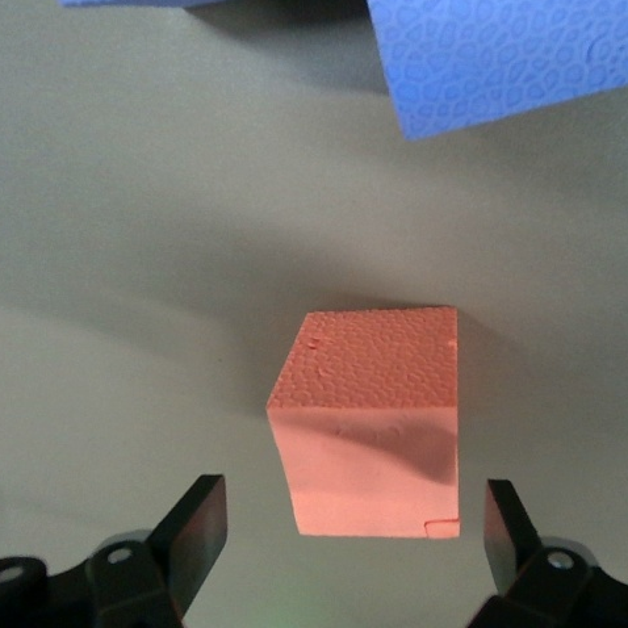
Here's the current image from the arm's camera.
The loose orange block at x=372, y=418 less wide than 0.99 inches?
Answer: no
Measure longest side of the loose orange block at x=372, y=418. (Unit: inches) Roughly is fine. Don't use digits.
Answer: three inches
Please report the distance between the lens and the loose orange block at x=372, y=418. (Unit: inches) Roughly is fine. Don't use digits.
Answer: six inches
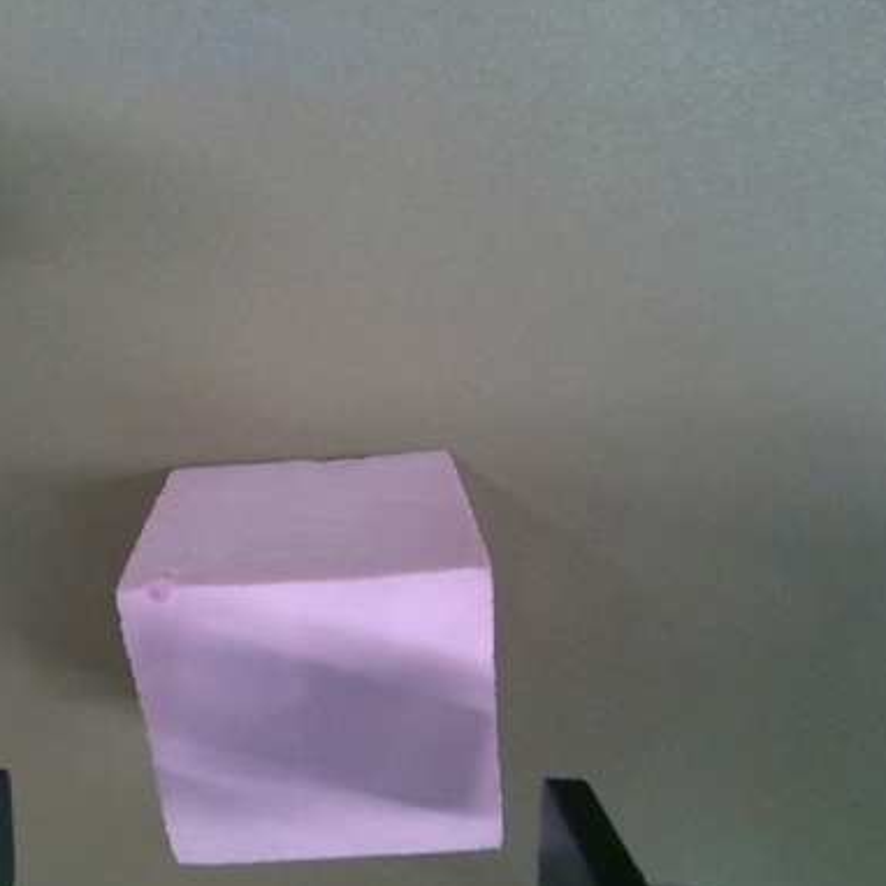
The pink block at x=316, y=659 less wide than 1.4 inches?
Answer: no
Please report the distance between the lens and the pink block at x=316, y=659. (Unit: inches) Roughly is fine. Don't use digits.
Answer: six inches
